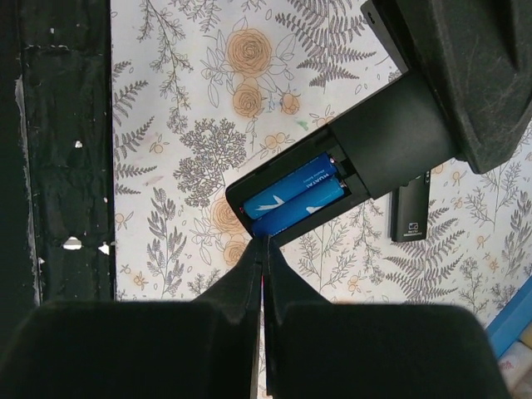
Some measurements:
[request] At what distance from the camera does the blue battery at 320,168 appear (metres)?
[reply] 0.133 metres
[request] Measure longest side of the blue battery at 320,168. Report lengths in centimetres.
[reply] 4.3 centimetres
